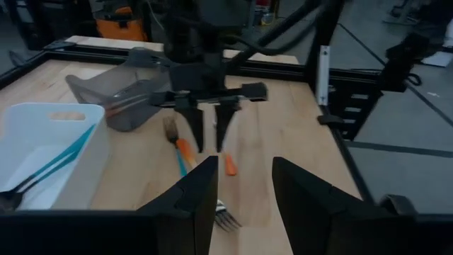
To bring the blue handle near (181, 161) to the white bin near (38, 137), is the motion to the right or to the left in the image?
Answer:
left
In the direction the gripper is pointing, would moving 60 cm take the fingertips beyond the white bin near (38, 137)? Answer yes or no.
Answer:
yes
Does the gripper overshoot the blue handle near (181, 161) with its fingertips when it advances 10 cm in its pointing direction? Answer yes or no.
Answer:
no
